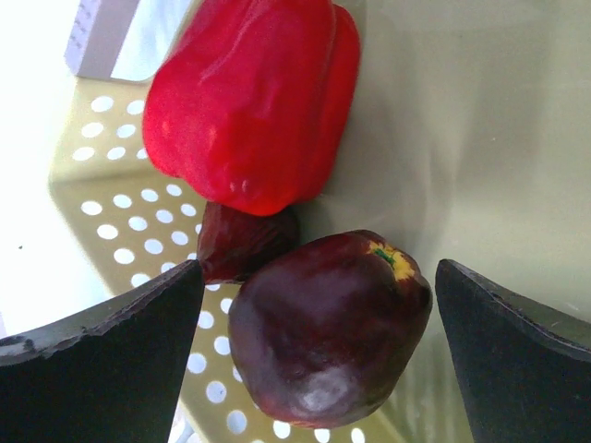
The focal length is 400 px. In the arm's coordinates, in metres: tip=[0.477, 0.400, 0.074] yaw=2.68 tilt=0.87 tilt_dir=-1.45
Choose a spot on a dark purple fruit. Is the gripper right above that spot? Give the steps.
Dark purple fruit: at (332, 306)
Spot straight below the gripper: (319, 268)
Error right in the image: about 0.013 m
Error up in the image: about -0.008 m
Image right, in the arm's axes = (cos(yaw), sin(yaw)) = (cos(2.68), sin(2.68)) = (-0.895, 0.445)
Image up, in the arm's axes = (-sin(yaw), cos(yaw)) = (-0.445, -0.895)
Move = error right * image right + error up * image up = 0.013 * (-0.895, 0.445) + (-0.008) * (-0.445, -0.895) = (-0.008, 0.013) m
Target = tip + move = (0.477, 0.400) + (-0.008, 0.013) = (0.469, 0.413) m
Length of the move = sqrt((-0.008)^2 + 0.013^2) = 0.015 m
Lined up (within 0.02 m)? 0.015 < 0.02, so yes
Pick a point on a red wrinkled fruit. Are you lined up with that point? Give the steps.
Red wrinkled fruit: at (243, 239)
Spot straight below the gripper: (319, 268)
Error right in the image: about -0.042 m
Error up in the image: about 0.005 m
Image right, in the arm's axes = (cos(yaw), sin(yaw)) = (cos(2.68), sin(2.68)) = (-0.895, 0.445)
Image up, in the arm's axes = (-sin(yaw), cos(yaw)) = (-0.445, -0.895)
Move = error right * image right + error up * image up = -0.042 * (-0.895, 0.445) + 0.005 * (-0.445, -0.895) = (0.035, -0.023) m
Target = tip + move = (0.477, 0.400) + (0.035, -0.023) = (0.512, 0.377) m
Length of the move = sqrt(0.035^2 + (-0.023)^2) = 0.042 m
Lined up (within 0.02 m)? 0.042 >= 0.02, so no
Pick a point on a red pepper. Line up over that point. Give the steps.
Red pepper: at (250, 97)
Spot straight below the gripper: (319, 268)
Error right in the image: about -0.017 m
Error up in the image: about 0.062 m
Image right, in the arm's axes = (cos(yaw), sin(yaw)) = (cos(2.68), sin(2.68)) = (-0.895, 0.445)
Image up, in the arm's axes = (-sin(yaw), cos(yaw)) = (-0.445, -0.895)
Move = error right * image right + error up * image up = -0.017 * (-0.895, 0.445) + 0.062 * (-0.445, -0.895) = (-0.012, -0.063) m
Target = tip + move = (0.477, 0.400) + (-0.012, -0.063) = (0.465, 0.337) m
Length of the move = sqrt((-0.012)^2 + (-0.063)^2) = 0.064 m
Lined up before the move (within 0.02 m)? 0.064 >= 0.02, so no
